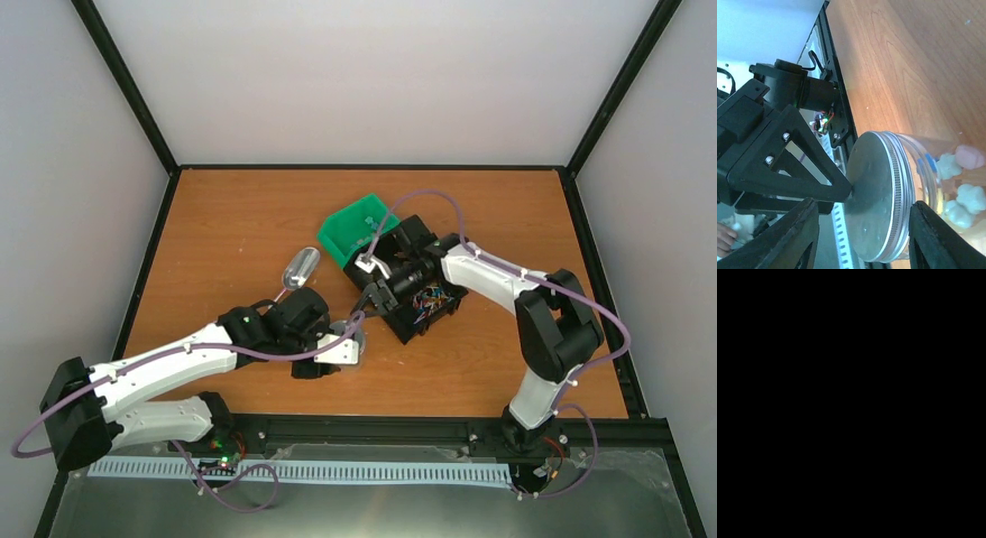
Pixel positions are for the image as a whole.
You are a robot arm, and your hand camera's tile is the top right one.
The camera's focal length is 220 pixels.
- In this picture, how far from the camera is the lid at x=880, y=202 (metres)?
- 0.135 metres
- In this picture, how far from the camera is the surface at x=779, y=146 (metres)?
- 0.151 metres
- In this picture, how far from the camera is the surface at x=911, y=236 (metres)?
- 0.088 metres
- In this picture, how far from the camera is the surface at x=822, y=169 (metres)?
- 0.168 metres
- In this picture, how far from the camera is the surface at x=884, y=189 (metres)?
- 0.132 metres
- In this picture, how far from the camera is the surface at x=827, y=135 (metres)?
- 0.458 metres
